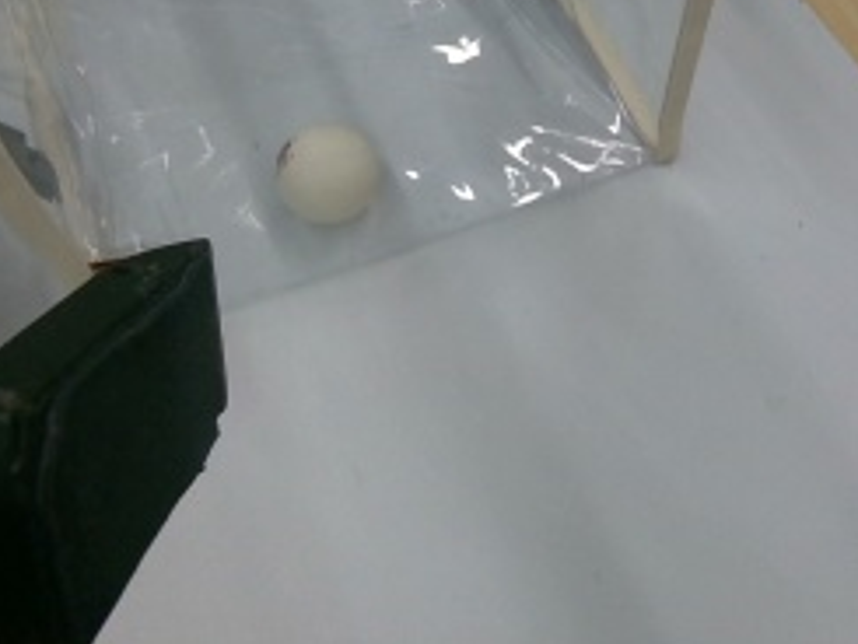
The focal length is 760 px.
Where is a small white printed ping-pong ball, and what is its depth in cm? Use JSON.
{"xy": [327, 159], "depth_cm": 29.2}
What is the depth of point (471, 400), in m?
0.286
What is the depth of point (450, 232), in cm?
32.1
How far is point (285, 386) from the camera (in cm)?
28.4
